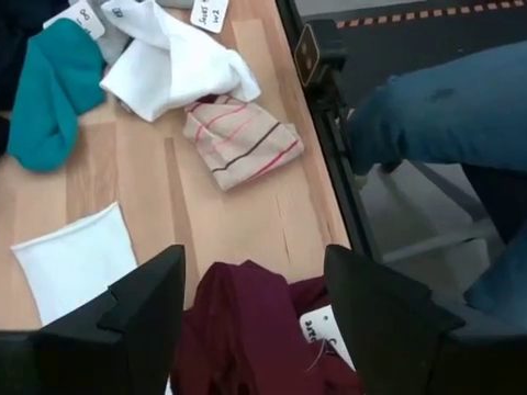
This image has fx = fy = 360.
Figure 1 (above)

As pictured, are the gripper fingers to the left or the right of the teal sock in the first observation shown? right
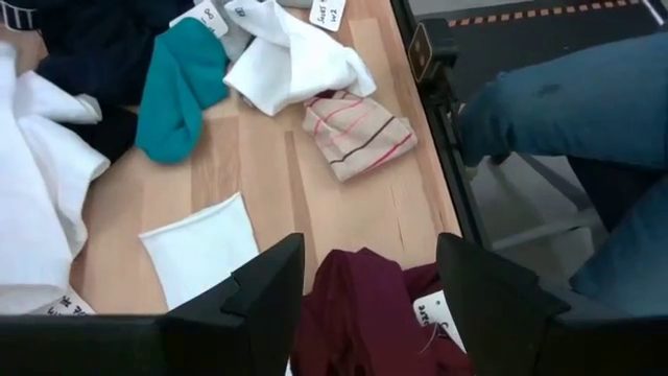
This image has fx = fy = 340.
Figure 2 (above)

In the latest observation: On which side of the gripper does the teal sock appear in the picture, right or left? left
